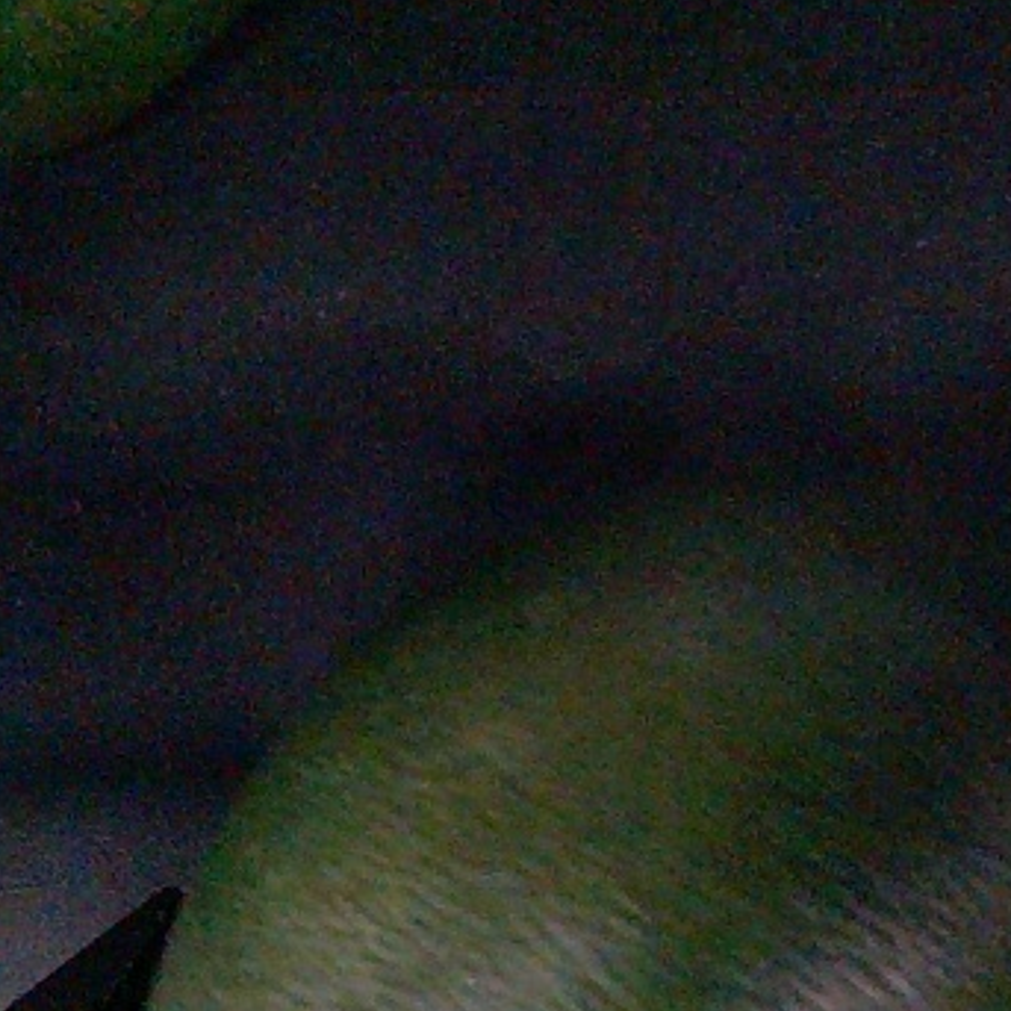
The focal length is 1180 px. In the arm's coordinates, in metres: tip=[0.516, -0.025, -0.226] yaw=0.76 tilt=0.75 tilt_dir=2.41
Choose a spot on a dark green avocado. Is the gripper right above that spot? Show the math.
Dark green avocado: pixel (623, 968)
Where the gripper would land: (656, 920)
Error right in the picture ≈ -0.002 m
Error up in the picture ≈ -0.002 m
Picture right, in the arm's axes = (cos(yaw), sin(yaw)) = (cos(0.76), sin(0.76)) = (0.725, 0.689)
Picture up, in the arm's axes = (-sin(yaw), cos(yaw)) = (-0.689, 0.725)
Move = error right × picture right + error up × picture up = -0.002 × (0.725, 0.689) + (-0.002) × (-0.689, 0.725) = (0.000, -0.003) m
Target = tip + move = (0.516, -0.025) + (0.000, -0.003) = (0.516, -0.028) m
Distance to move = √(0.000² + (-0.003)²) = 0.003 m
Lined up (within 0.02 m)? 0.003 < 0.02, so yes
